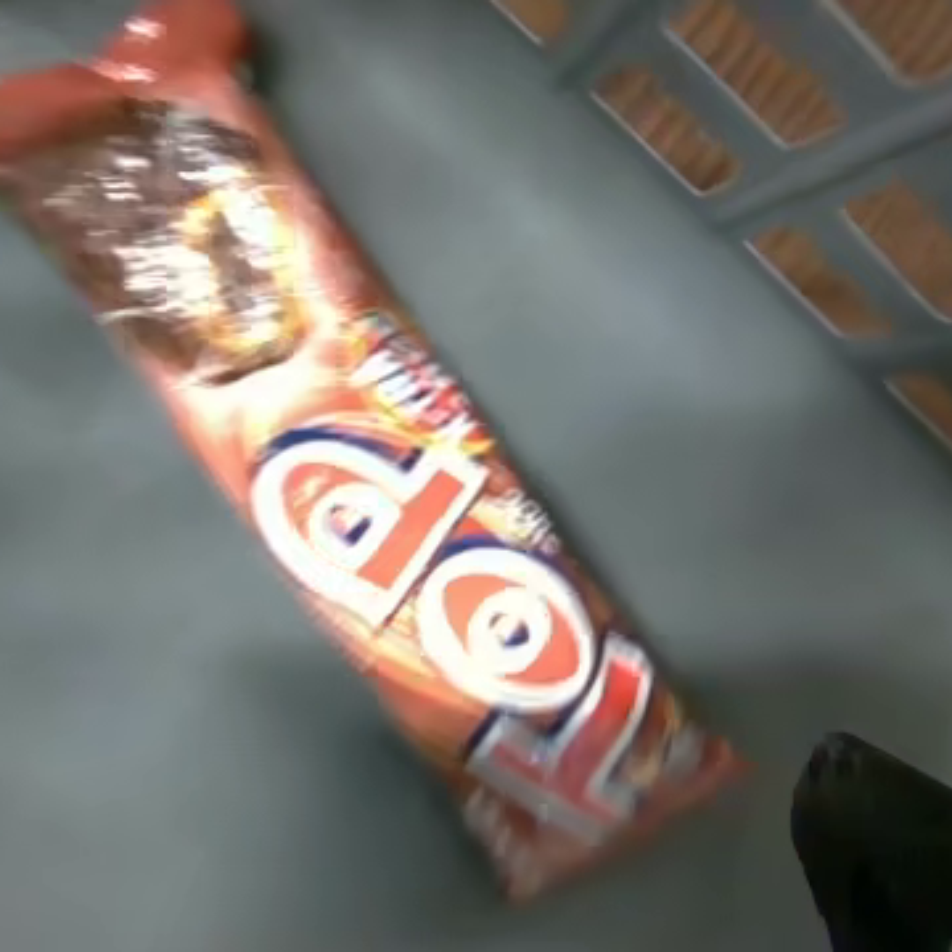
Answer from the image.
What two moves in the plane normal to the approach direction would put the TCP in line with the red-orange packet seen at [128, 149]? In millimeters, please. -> 40mm left / 59mm up
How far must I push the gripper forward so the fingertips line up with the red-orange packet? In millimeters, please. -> 72mm
